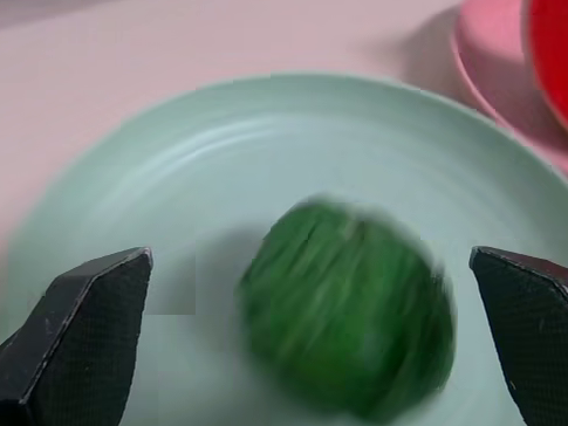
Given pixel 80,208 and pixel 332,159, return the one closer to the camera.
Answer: pixel 80,208
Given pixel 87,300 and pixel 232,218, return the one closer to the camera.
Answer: pixel 87,300
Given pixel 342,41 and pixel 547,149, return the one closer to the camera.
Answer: pixel 547,149
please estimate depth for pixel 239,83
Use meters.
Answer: 0.205
